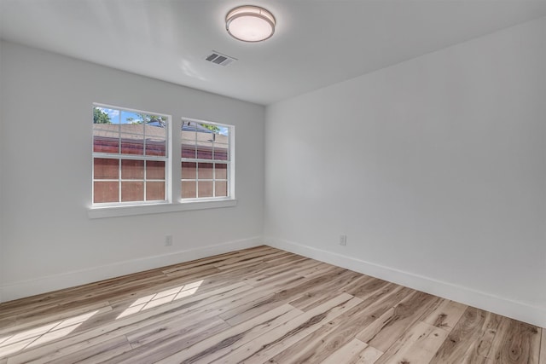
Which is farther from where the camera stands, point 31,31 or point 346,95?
point 346,95

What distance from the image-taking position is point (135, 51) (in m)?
2.71

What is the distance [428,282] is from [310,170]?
204cm

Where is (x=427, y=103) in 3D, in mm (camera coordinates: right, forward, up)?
(1629, 2793, 826)

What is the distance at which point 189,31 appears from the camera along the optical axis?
7.74 ft

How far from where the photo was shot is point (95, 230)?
3043mm

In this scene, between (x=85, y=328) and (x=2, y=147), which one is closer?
(x=85, y=328)

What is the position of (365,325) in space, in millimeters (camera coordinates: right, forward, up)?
(761, 2184, -1179)

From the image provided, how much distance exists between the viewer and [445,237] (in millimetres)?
2674

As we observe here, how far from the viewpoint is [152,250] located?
11.4ft

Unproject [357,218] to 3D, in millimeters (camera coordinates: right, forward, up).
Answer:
(1084, 3424, -473)

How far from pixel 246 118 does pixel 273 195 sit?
1.38 meters

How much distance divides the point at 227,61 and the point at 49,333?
292 centimetres

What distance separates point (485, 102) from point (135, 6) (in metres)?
3.08

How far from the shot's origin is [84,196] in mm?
2973

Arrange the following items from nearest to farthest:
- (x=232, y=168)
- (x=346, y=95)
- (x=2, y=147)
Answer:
(x=2, y=147), (x=346, y=95), (x=232, y=168)

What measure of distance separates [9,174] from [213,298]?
2303 mm

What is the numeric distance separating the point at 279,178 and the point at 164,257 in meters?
2.11

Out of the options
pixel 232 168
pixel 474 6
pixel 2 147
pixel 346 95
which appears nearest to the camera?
pixel 474 6

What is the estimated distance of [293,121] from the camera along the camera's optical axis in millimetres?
4238

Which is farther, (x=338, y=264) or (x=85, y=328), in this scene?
(x=338, y=264)

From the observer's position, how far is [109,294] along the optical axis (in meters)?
2.71

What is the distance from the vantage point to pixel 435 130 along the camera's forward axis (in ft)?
8.98
